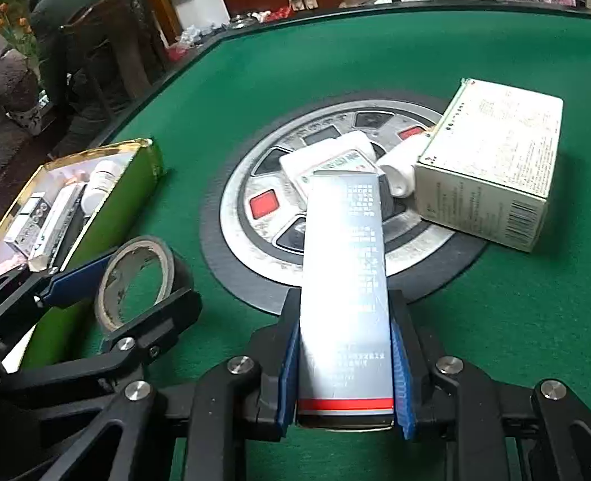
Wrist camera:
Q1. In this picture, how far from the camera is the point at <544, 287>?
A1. The camera is 14.3 cm from the point at <544, 287>.

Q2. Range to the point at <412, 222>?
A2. I'd say 19.7 cm.

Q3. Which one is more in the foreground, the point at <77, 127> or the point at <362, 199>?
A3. The point at <362, 199> is nearer.

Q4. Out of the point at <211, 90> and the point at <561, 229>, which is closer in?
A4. That would be the point at <561, 229>.

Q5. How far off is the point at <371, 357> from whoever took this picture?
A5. About 8.9 cm from the camera.

